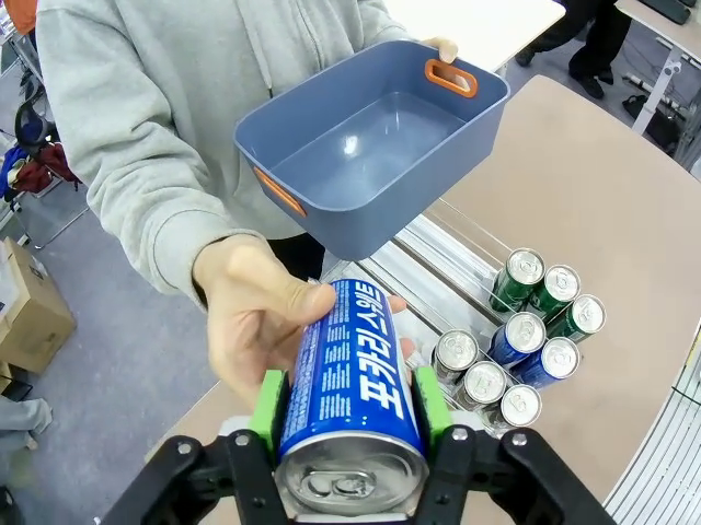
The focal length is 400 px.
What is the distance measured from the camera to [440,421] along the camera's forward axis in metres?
0.112

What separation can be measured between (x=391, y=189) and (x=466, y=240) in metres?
0.353

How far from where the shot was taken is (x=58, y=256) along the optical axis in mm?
1855

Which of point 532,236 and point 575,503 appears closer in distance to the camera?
point 575,503

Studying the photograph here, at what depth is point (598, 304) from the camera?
43.8 centimetres

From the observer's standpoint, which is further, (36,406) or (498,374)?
(36,406)

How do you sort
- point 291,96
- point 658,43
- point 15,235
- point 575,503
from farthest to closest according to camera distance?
point 658,43
point 15,235
point 291,96
point 575,503

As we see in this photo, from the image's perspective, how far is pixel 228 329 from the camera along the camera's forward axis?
216 mm

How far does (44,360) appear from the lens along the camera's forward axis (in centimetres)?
151.1

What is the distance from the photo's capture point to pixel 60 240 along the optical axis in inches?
75.05

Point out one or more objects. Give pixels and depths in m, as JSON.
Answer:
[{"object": "blue-and-white can", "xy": [352, 383], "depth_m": 0.120}]

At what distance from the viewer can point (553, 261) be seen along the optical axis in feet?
2.022

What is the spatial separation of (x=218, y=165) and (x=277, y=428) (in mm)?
440

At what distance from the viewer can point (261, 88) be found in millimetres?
442

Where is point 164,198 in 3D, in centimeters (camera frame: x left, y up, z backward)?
(16.2, 5.8, -31.1)

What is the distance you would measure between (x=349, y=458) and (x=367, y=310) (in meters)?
0.077

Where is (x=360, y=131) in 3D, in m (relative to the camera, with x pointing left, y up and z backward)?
(-0.012, 0.176, -0.497)

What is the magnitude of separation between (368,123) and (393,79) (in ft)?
0.263
